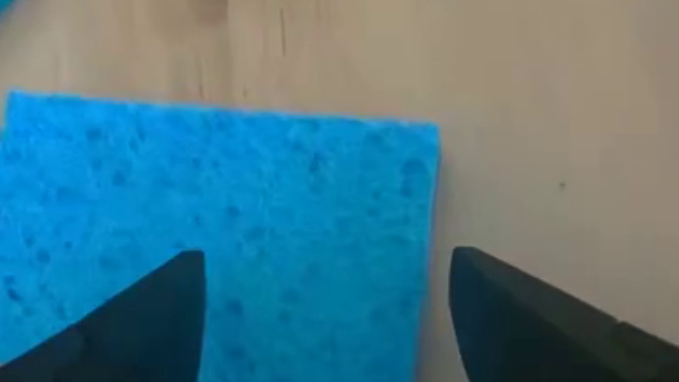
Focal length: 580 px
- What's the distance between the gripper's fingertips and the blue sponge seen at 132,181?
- 4.8 centimetres
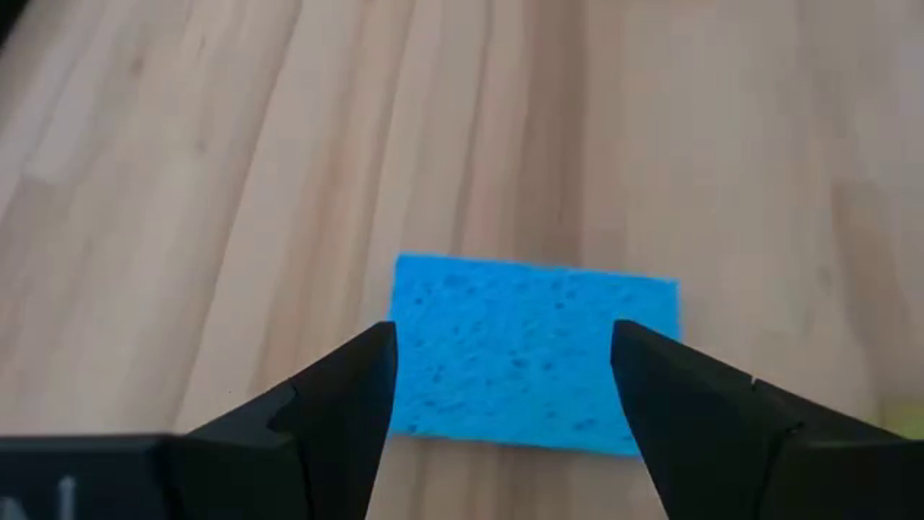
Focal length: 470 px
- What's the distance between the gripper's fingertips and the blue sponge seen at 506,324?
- 5.4 centimetres
